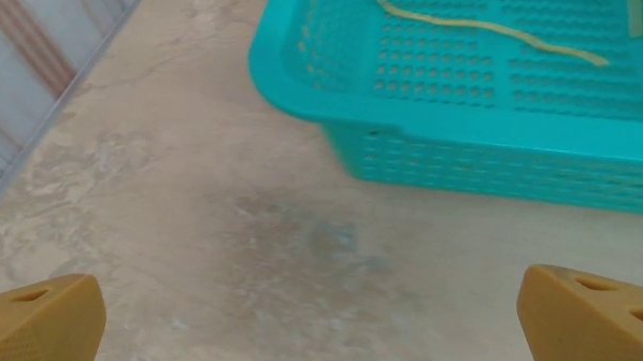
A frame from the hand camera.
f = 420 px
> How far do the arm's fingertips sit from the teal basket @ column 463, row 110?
8.1 centimeters.
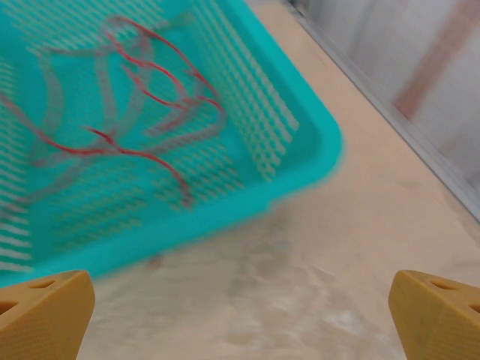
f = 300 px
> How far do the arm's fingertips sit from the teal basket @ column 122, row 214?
19.6 centimeters.
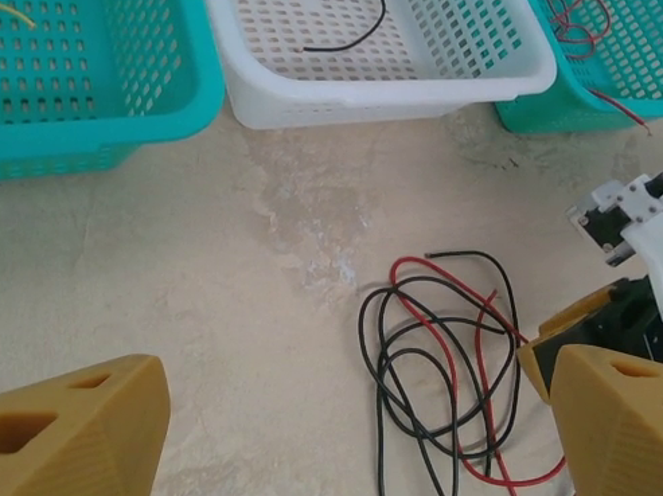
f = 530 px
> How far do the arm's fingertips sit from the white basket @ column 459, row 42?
40.9 centimeters.
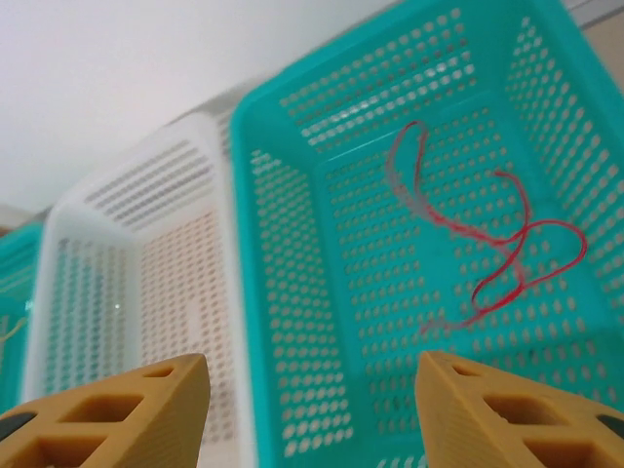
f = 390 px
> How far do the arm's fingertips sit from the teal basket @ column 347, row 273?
27.4 centimeters.
